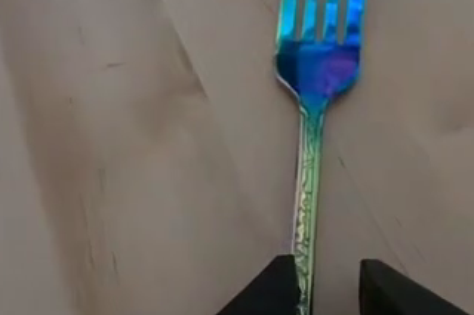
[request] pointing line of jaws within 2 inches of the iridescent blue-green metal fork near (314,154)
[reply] Yes.
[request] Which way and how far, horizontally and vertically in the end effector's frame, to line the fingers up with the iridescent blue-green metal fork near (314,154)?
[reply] 0.2 inches to the left, then 1.1 inches up.
